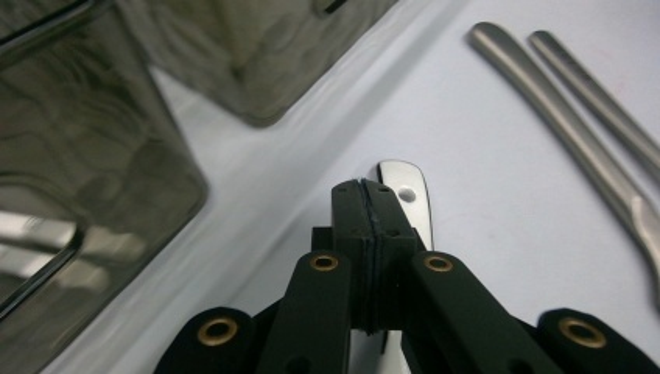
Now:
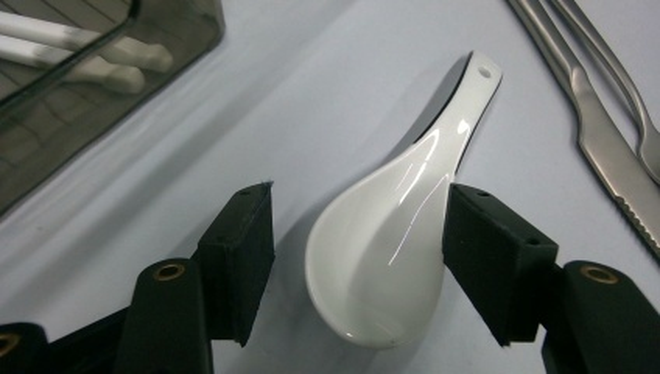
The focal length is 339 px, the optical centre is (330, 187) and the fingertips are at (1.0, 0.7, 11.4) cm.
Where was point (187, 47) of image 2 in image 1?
[163, 225]
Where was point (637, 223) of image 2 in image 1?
out of view
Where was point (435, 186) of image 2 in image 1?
out of view
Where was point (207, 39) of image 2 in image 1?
[188, 207]
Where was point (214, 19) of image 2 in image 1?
[194, 181]
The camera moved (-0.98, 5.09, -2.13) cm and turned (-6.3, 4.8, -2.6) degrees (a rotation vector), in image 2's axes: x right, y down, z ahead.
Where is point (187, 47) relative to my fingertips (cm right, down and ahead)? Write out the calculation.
In image 1: (163, 225)
Lens distortion: small
With the camera's turn undone = (163, 225) rotated by (6.3, -4.8, 2.6) degrees = (126, 180)
Parallax in y = 180 - 47 = 133 px
Pixels from centre = 180 - 187 = -7 px
Depth = (focal length × move down - pixels from centre × move ahead) / parallax = (339 × 5.09 - (-7) × (-2.13)) / 133 = (1725.51 - 14.91) / 133 = 1710.6 / 133 = 12.9 cm
Right of the camera = (x - centre x) × depth / focal length = (187 - 330) × 12.9 / 339 = -5.4 cm
Down from the camera = (y - centre y) × depth / focal length = (47 - 187) × 12.9 / 339 = -5.3 cm
Offset = (right, down, depth) - fingertips = (-5.4, -5.3, 12.9) - (1.0, 0.7, 11.4) = (-6.4, -6.0, 1.5) cm
Between the fingers? no
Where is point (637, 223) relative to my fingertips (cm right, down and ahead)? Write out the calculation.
In image 1: out of view, so can't triangulate
Depth by eye ≈ 13.3 cm
Right of the camera ≈ 12.2 cm
Down from the camera ≈ 1.4 cm
Offset = (right, down, depth) - fingertips = (12.2, 1.4, 13.3) - (1.0, 0.7, 11.4) = (11.2, 0.7, 1.9) cm
Between the fingers? no
